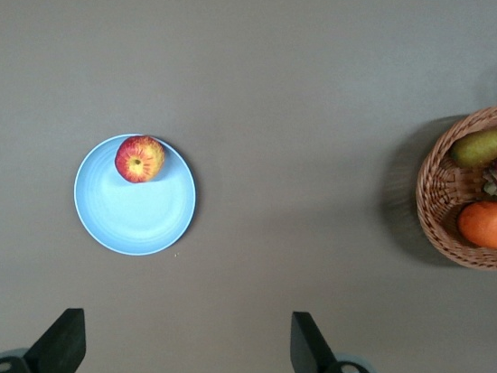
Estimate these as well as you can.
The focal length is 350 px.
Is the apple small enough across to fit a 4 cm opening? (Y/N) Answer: N
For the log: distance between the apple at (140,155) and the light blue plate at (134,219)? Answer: About 13.0 cm
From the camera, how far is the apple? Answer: About 50.8 cm
